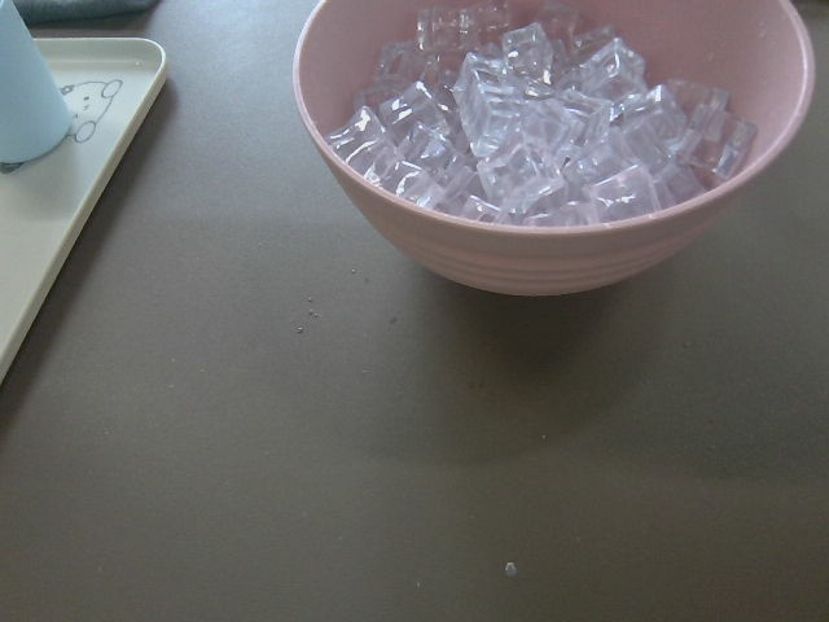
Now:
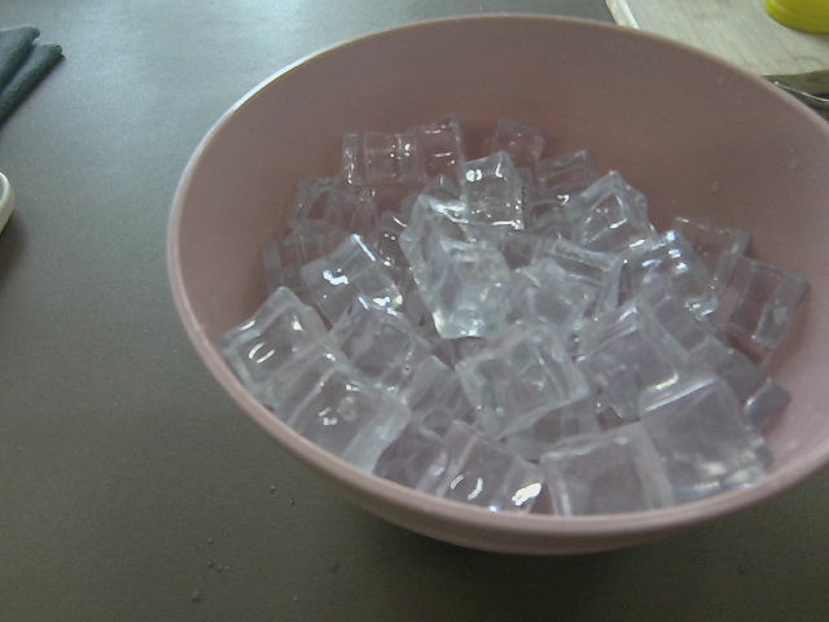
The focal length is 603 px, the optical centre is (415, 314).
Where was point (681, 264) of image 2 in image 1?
[659, 110]
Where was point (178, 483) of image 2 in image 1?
[288, 264]
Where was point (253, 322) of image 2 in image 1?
[347, 130]
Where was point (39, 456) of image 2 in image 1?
[196, 242]
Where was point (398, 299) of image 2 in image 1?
[447, 131]
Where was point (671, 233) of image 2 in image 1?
[658, 89]
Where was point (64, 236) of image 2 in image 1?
[205, 95]
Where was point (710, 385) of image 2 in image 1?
[644, 177]
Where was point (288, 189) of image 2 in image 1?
[374, 51]
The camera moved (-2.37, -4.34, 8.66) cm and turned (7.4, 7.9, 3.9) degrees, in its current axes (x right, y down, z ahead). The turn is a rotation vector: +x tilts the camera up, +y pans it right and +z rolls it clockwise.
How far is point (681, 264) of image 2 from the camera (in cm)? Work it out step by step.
Match in image 1: (659, 110)
Lens distortion: small
With the camera's turn undone = (659, 110) rotated by (-7.4, -7.9, -3.9) degrees = (550, 188)
Disparity in x = 550 − 681 = -131 px
Pixels from centre = 550 − 415 = 135 px
Depth = (focal length × move right − pixels from centre × move ahead) ÷ disparity = (603 × (-2.37) − 135 × 8.66) ÷ (-131) = (-1429.11 − 1169.1) ÷ (-131) = -2598.21 ÷ (-131) = 19.8 cm
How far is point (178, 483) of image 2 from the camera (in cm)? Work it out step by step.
Match in image 1: (288, 264)
Lens distortion: small
With the camera's turn undone = (288, 264) rotated by (-7.4, -7.9, -3.9) degrees = (198, 354)
Disparity in y = 354 − 483 = -129 px
Pixels from centre = 354 − 314 = 40 px
Depth = (focal length × move down − pixels from centre × move ahead) ÷ disparity = (603 × (-4.34) − 40 × 8.66) ÷ (-129) = (-2617.02 − 346.4) ÷ (-129) = -2963.42 ÷ (-129) = 23.0 cm
